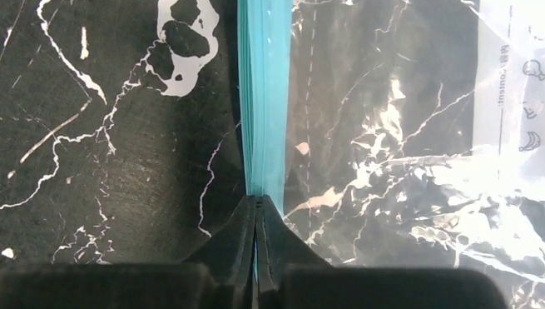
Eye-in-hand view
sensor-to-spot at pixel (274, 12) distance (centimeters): 12.9
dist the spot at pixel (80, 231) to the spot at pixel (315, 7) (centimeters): 12.8
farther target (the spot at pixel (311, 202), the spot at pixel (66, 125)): spot at pixel (311, 202)
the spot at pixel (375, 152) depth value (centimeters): 15.7
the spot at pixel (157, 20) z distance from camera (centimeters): 12.6
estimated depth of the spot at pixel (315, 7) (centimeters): 13.5
